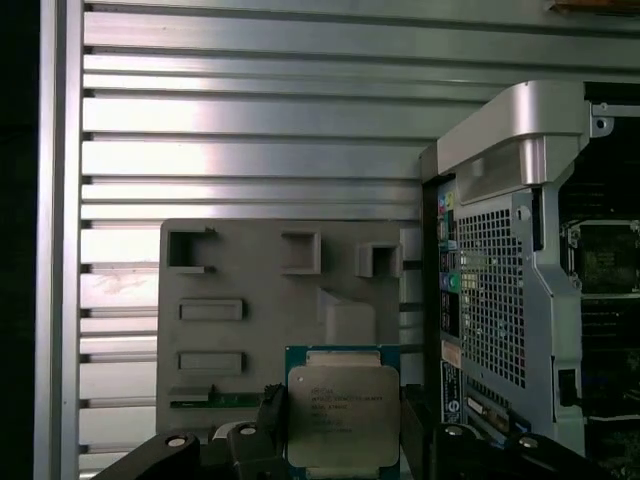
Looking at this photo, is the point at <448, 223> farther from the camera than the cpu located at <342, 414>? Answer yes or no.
Yes

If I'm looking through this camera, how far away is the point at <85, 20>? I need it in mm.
360

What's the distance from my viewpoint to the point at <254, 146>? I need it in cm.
37.0

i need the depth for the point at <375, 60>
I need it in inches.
15.1

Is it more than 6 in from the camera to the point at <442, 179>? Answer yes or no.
Yes

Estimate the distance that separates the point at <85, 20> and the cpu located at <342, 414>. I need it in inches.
16.1

